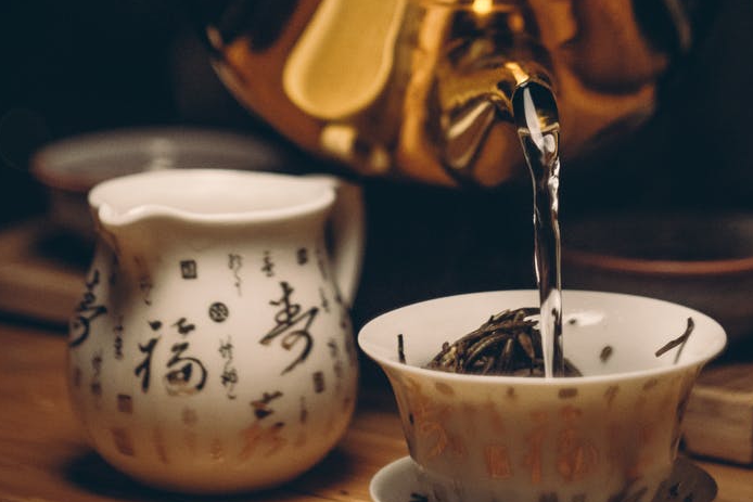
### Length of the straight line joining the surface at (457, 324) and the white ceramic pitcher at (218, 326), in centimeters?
about 6.9 cm

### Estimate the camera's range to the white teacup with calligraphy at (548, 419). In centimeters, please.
about 61.2 cm

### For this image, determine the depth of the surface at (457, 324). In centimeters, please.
about 67.7 cm

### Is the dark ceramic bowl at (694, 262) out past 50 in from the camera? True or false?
false

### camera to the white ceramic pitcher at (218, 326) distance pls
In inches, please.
about 26.9 in

